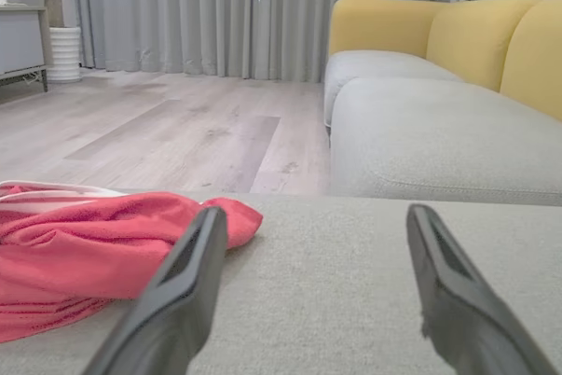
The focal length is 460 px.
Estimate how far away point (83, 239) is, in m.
0.267
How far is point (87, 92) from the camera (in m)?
2.783
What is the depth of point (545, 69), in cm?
135.3
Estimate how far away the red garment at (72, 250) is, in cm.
28.4
